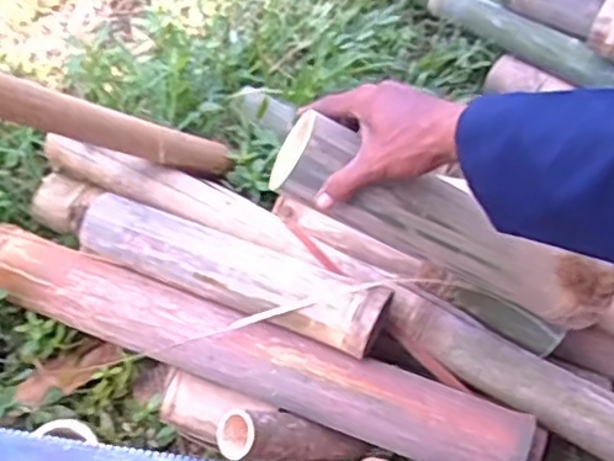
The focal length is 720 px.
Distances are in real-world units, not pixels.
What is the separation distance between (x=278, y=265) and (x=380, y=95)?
0.722 ft

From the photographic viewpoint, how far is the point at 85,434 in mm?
723

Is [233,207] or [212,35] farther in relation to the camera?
[212,35]

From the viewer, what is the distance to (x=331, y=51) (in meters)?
1.057

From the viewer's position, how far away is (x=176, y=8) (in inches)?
44.52

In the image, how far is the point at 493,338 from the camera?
0.757 metres

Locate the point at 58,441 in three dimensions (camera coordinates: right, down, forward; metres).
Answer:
(-0.251, 0.214, 0.714)

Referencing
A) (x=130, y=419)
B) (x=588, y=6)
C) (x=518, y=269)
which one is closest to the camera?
(x=518, y=269)

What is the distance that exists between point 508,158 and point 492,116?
0.034 meters

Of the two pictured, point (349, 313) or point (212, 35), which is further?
point (212, 35)

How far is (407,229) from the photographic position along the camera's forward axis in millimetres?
641

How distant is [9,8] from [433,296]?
0.802 metres

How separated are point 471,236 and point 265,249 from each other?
8.43 inches

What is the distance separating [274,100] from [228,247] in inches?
10.38

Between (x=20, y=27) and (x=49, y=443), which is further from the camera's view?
(x=20, y=27)

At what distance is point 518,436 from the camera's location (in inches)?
26.56

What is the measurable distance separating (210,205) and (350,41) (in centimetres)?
41.0

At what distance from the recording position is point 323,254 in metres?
0.778

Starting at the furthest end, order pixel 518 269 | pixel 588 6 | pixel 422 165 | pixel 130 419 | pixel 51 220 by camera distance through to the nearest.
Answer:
pixel 588 6 → pixel 51 220 → pixel 130 419 → pixel 518 269 → pixel 422 165

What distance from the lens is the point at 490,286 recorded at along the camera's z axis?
0.696 m

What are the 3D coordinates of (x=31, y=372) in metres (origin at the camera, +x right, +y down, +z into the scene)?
(-0.321, 0.166, 0.824)

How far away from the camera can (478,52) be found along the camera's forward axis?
3.645 ft

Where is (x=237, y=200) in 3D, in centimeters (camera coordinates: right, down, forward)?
(-7.8, -3.4, 80.8)
